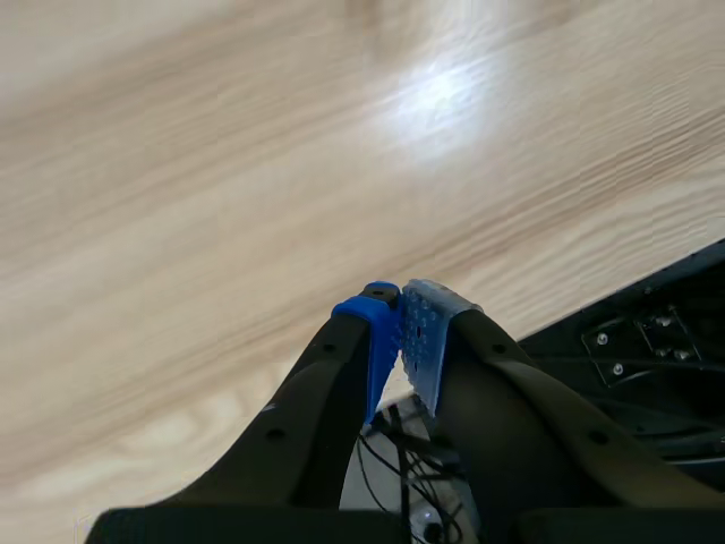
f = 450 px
The range from the camera to the spot at 178,104 is 20.6 cm.
From the camera's viewpoint, the closer of the spot at 485,473 and the spot at 387,468 is the spot at 485,473.
The distance between the lens and the spot at 228,27 is 21.0 cm.
Seen from the camera, the spot at 340,443 lies at a depth of 8.4 cm.
